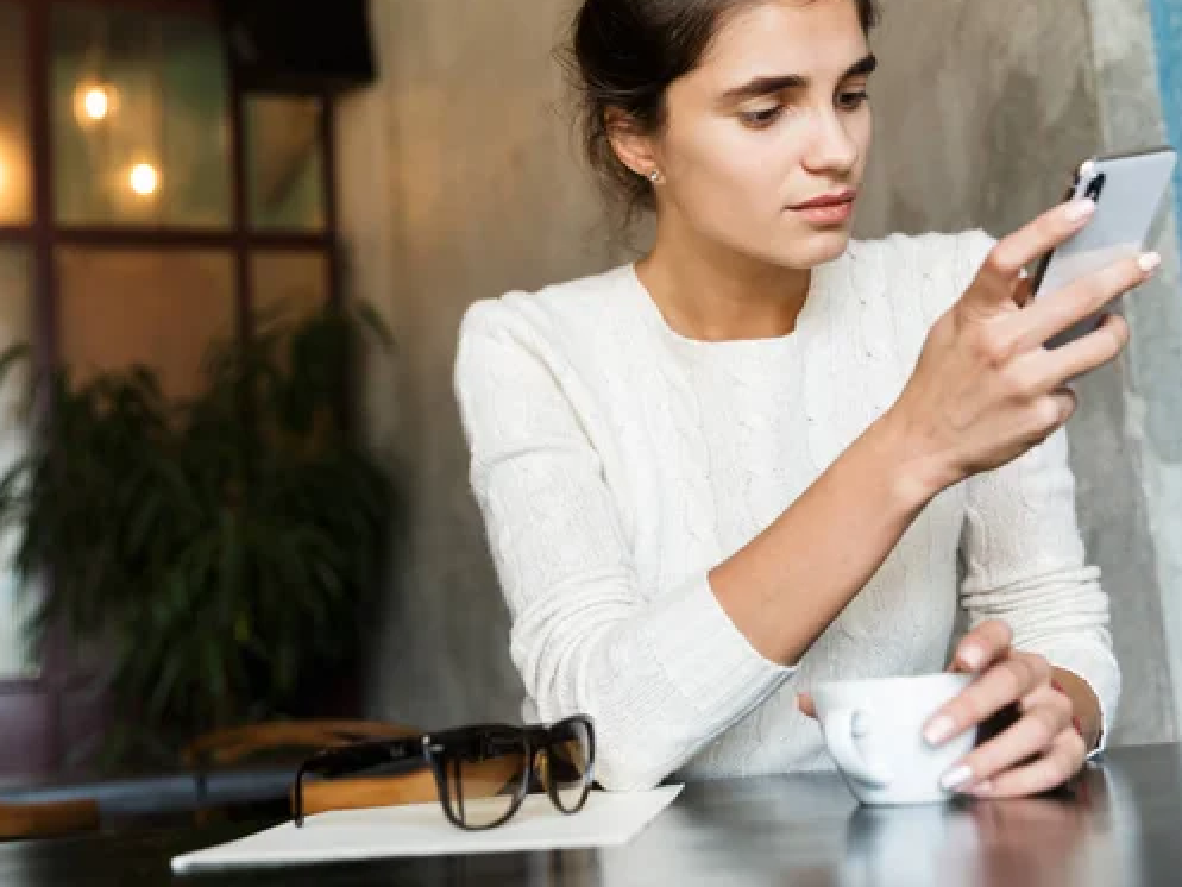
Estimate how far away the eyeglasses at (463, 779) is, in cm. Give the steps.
Edge pixels: (291, 793), (594, 768)
Physical span ≈ 16.8 cm
Span in pixels = √((594 − 291)² + (793 − 768)²) = 304 px
Focal length ≈ 1560 px
Distance from the camera = focal length × physical span ÷ span in pixels = 1560 × 16.8 ÷ 304 = 86.2 cm
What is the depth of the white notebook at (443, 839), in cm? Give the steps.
Edge pixels: (186, 852), (656, 817)
Physical span ≈ 25.7 cm
Span in pixels = √((656 − 186)² + (852 − 817)²) = 471 px
Distance from the camera = focal length × physical span ÷ span in pixels = 1560 × 25.7 ÷ 471 = 85.1 cm
